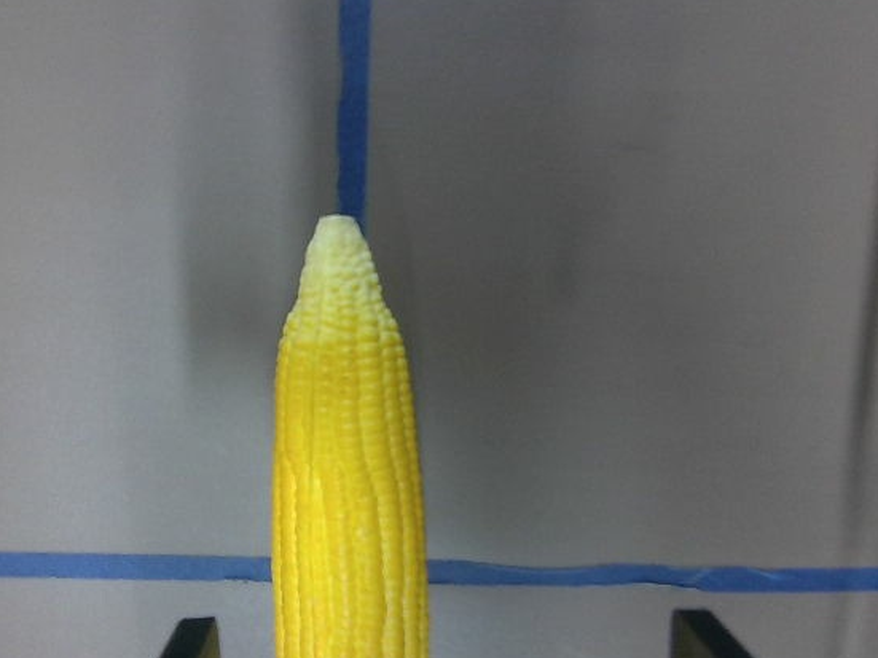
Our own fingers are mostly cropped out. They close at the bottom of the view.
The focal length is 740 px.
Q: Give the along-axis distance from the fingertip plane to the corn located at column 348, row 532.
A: Approx. 6.2 centimetres
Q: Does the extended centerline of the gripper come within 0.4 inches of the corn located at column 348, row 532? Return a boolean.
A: False
